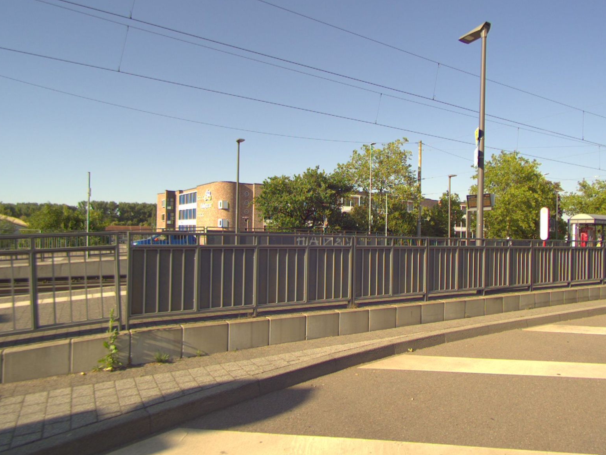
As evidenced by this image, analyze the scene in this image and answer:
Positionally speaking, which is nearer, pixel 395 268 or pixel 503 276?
pixel 395 268

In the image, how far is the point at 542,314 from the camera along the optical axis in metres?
6.67

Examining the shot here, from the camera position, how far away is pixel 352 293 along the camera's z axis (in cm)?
534

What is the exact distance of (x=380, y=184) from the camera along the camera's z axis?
1670 inches

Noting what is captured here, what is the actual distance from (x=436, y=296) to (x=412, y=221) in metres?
39.6

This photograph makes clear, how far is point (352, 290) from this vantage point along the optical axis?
209 inches

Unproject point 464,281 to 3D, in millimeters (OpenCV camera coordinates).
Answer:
(2754, 876, 6549)

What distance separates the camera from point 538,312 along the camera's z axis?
6632 millimetres

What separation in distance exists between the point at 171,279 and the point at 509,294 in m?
5.84

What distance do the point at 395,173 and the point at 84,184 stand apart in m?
30.3

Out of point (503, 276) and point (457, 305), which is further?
point (503, 276)

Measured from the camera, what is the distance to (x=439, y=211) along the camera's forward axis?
45054mm

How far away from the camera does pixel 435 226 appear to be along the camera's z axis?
147 feet

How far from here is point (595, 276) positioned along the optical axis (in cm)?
876

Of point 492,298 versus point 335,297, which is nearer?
point 335,297

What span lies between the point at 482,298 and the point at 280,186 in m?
30.8

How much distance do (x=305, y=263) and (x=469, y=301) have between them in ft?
10.4

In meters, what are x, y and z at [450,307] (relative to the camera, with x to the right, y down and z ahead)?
(2.37, 1.23, 6.16)

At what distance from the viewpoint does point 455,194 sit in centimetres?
4708

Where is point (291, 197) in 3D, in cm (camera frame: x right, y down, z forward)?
(-103, -248, 3361)

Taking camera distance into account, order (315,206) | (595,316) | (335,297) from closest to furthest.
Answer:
(335,297), (595,316), (315,206)

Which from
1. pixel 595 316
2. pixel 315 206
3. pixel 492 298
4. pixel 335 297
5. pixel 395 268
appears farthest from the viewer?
pixel 315 206

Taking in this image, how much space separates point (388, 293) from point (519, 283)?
332 centimetres
